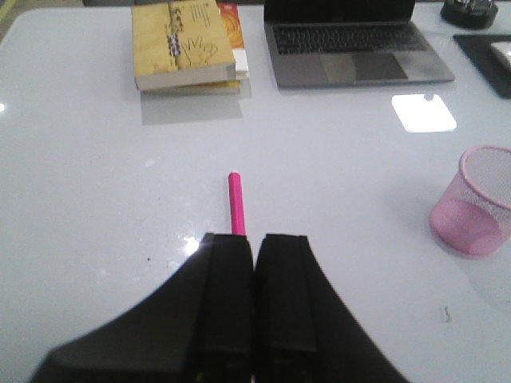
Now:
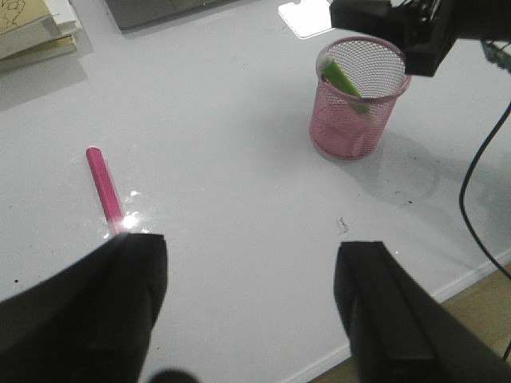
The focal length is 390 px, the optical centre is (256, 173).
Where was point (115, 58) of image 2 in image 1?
[268, 107]
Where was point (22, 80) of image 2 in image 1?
[192, 105]
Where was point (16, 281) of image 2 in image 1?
[148, 259]
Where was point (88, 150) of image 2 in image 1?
[231, 173]
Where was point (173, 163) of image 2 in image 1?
[296, 206]
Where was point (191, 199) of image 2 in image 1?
hidden
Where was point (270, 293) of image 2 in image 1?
hidden
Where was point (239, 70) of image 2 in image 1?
[373, 145]
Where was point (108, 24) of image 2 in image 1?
[269, 79]
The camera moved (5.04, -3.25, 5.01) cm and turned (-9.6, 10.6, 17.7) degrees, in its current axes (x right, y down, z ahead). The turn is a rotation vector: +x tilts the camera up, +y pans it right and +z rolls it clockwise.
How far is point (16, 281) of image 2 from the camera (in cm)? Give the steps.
Match in image 1: (148, 259)
Lens distortion: small
With the camera's turn undone = (148, 259) rotated by (9.6, -10.6, -17.7) degrees = (94, 237)
Shift in x = 94 - 16 = 78 px
Pixels from centre = 94 - 256 = -162 px
Depth = (focal length * move right - pixels from centre * move ahead) / shift = (390 * 5.04 - (-162) * 5.01) / 78 = (1965.6 - (-811.62)) / 78 = 2777.22 / 78 = 35.6 cm
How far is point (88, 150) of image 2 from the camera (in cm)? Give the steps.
Match in image 1: (231, 173)
Lens distortion: small
With the camera's turn undone = (231, 173) rotated by (9.6, -10.6, -17.7) degrees = (148, 126)
Shift in x = 148 - 88 = 60 px
Pixels from centre = 148 - 256 = -108 px
Depth = (focal length * move right - pixels from centre * move ahead) / shift = (390 * 5.04 - (-108) * 5.01) / 60 = (1965.6 - (-541.08)) / 60 = 2506.68 / 60 = 41.8 cm
